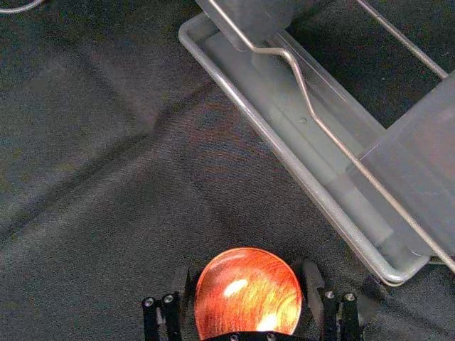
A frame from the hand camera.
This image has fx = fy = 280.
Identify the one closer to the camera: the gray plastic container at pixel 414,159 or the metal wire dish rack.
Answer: The gray plastic container.
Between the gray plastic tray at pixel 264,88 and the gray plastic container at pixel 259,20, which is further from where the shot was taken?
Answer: The gray plastic tray.
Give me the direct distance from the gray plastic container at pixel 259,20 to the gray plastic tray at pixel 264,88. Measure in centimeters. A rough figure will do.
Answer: 6 centimeters.
